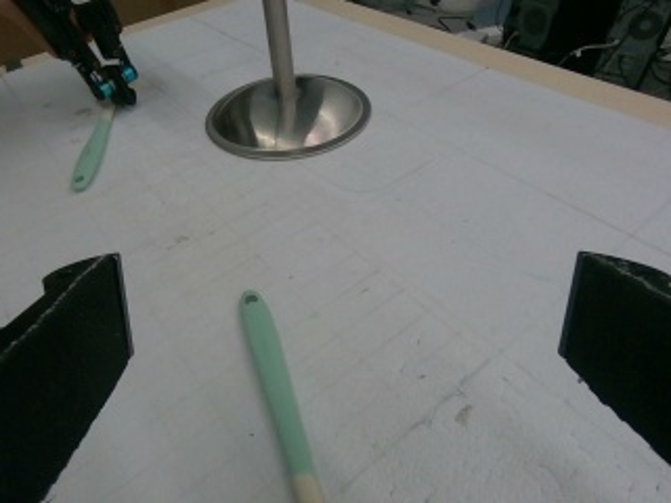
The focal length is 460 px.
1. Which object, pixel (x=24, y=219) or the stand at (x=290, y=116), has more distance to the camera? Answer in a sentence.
That's the stand at (x=290, y=116).
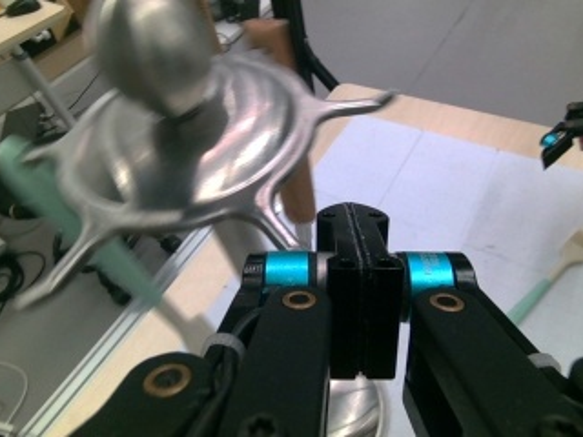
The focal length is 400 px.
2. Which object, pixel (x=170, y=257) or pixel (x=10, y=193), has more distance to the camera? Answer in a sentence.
That's pixel (x=170, y=257).
